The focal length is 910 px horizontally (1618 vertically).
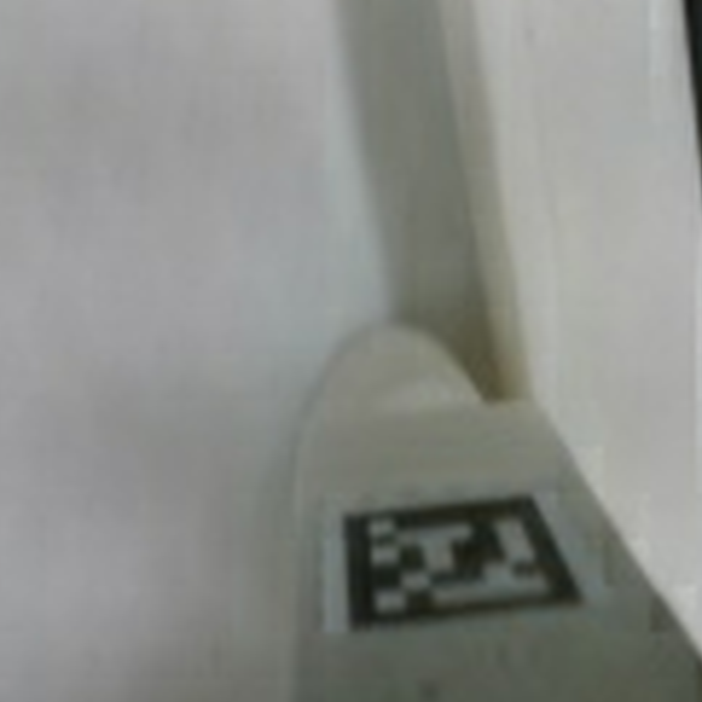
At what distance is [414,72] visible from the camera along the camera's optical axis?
14.1 cm

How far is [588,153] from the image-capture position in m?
0.118

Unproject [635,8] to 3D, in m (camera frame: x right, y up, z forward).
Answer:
(0.036, 0.025, 0.116)

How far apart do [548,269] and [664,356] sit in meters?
0.018

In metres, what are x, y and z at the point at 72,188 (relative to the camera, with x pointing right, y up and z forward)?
(-0.040, 0.013, 0.139)

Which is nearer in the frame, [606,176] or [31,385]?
[606,176]

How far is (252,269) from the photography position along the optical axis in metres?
0.142

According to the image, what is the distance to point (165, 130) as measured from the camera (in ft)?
0.456

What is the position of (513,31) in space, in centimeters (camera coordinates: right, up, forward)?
(2.1, 2.3, 11.6)

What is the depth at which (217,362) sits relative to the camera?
5.63 inches

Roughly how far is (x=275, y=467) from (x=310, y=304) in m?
0.016

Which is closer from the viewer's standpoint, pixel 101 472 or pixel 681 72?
pixel 681 72

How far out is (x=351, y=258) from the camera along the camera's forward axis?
14.3 cm

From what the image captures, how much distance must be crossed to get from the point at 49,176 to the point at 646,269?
8.5 centimetres

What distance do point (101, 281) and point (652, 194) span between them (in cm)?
8.0

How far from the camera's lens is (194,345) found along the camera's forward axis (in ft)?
0.467

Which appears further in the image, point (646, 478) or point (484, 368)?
point (484, 368)

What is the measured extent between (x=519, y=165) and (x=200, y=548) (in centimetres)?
6.1

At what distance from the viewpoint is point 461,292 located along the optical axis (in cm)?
14.5

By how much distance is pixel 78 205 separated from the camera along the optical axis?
13.9cm

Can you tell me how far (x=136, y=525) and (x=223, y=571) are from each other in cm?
1.4
